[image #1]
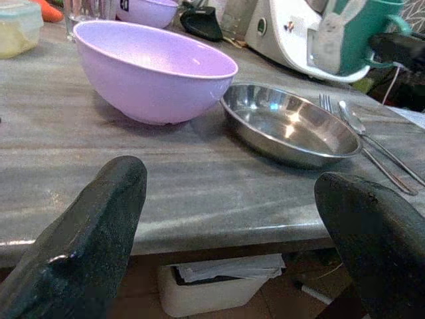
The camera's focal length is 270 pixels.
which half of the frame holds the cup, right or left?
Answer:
Left
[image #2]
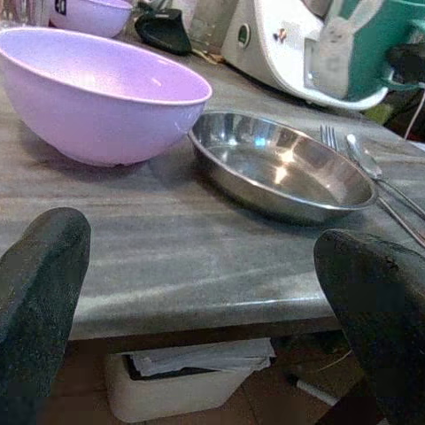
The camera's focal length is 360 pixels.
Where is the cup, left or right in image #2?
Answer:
Left
